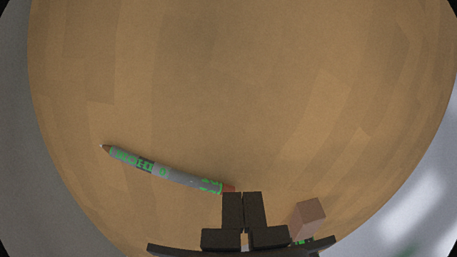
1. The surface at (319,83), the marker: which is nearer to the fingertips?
The marker.
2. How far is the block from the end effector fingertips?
0.111 m.
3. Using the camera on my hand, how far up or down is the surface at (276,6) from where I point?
Up 0.124 m.
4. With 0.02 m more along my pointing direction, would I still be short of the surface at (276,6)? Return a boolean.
True
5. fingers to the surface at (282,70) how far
0.092 m.
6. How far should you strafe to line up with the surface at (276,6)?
Right 0.020 m.
